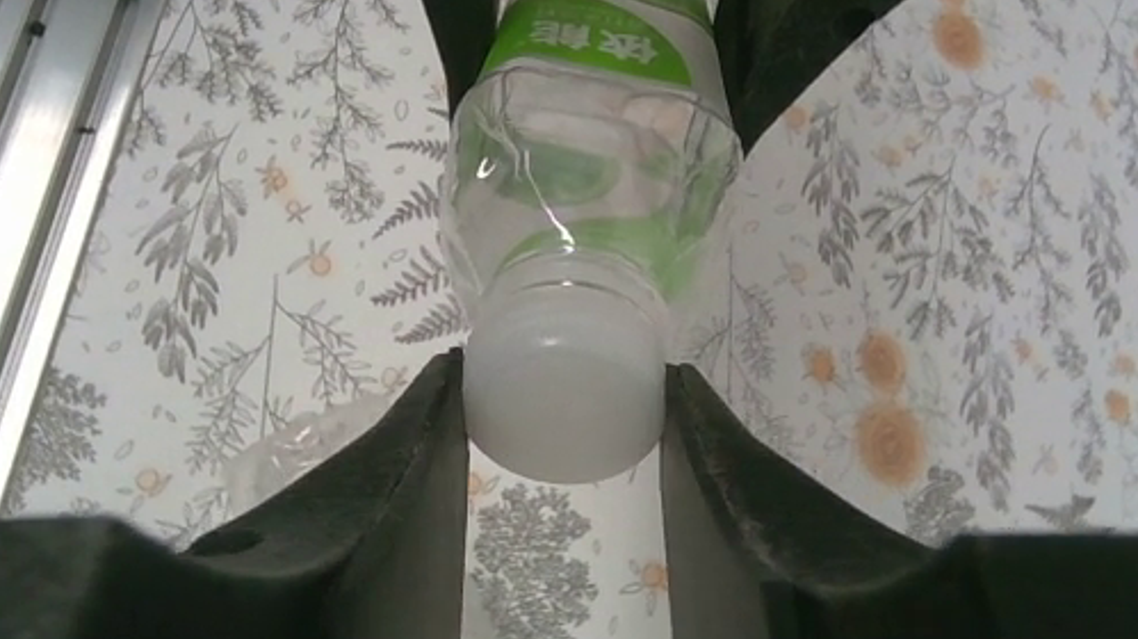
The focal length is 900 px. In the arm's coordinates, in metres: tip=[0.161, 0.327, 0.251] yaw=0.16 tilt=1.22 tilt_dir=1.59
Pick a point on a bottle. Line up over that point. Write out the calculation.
Bottle: at (589, 147)
Where the gripper would land: (570, 383)
Offset right in the picture: about 0.002 m
Offset up in the picture: about 0.042 m
Picture right, in the arm's axes = (cos(yaw), sin(yaw)) = (cos(0.16), sin(0.16)) = (0.987, 0.159)
Picture up, in the arm's axes = (-sin(yaw), cos(yaw)) = (-0.159, 0.987)
Move = offset right * picture right + offset up * picture up = 0.002 * (0.987, 0.159) + 0.042 * (-0.159, 0.987) = (-0.005, 0.042) m
Target = tip + move = (0.161, 0.327) + (-0.005, 0.042) = (0.156, 0.369) m
Distance to move = sqrt((-0.005)^2 + 0.042^2) = 0.042 m
Already lined up (within 0.02 m)? 0.042 >= 0.02, so no
